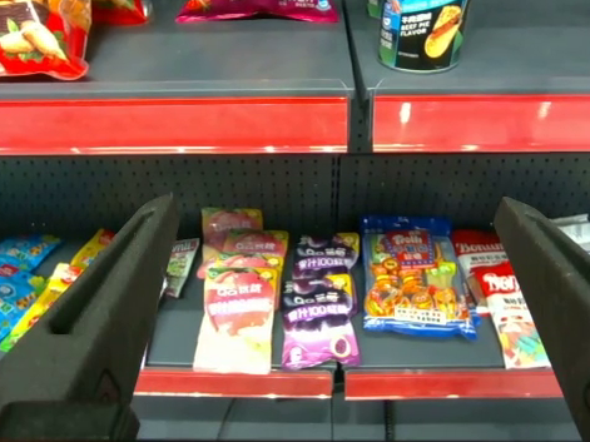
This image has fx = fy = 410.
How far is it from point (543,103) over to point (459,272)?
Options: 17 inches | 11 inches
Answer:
17 inches
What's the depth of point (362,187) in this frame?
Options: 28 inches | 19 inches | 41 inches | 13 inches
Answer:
28 inches
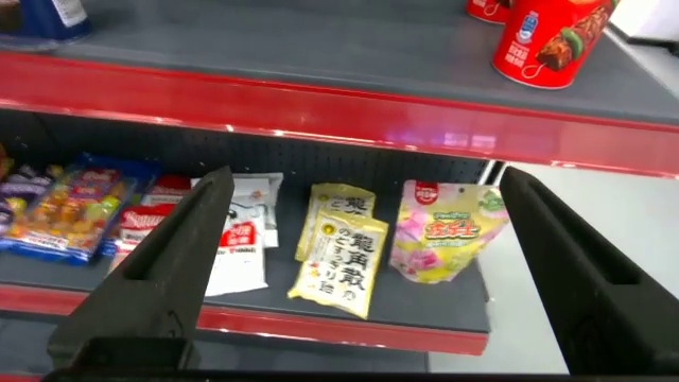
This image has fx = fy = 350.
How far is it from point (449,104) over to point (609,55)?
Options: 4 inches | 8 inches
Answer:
8 inches
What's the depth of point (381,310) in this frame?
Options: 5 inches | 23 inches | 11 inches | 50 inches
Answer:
23 inches
